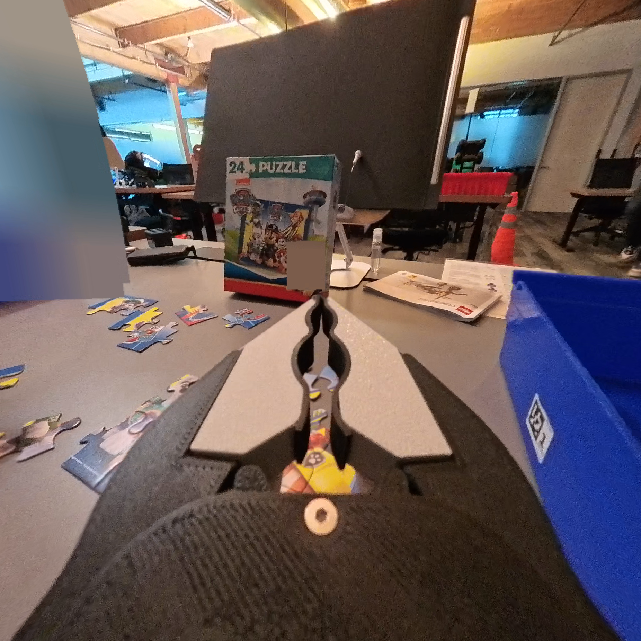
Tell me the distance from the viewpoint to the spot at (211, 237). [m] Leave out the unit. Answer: 2.645
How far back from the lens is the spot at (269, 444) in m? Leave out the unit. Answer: 0.066
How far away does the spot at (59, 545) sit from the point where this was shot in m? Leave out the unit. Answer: 0.165
